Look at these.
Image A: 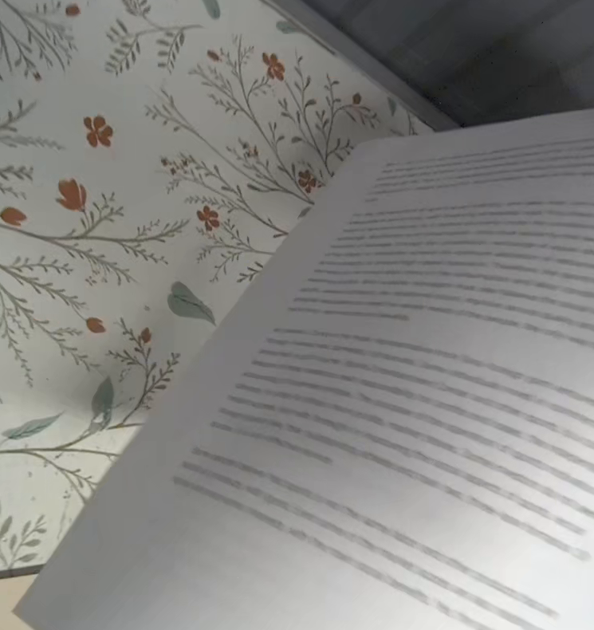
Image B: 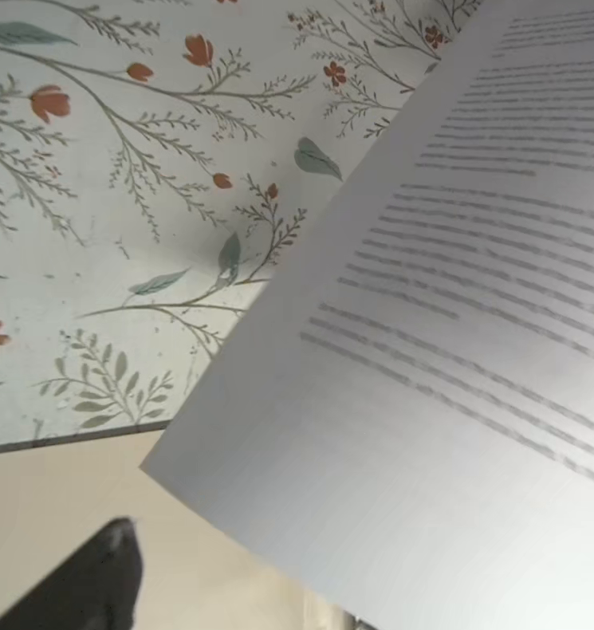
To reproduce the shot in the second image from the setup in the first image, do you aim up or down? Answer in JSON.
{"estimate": "down"}
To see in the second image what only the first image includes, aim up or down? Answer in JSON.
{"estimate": "up"}
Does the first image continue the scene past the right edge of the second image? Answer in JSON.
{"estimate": "yes"}
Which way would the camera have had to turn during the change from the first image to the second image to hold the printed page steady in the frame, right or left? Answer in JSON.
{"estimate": "right"}
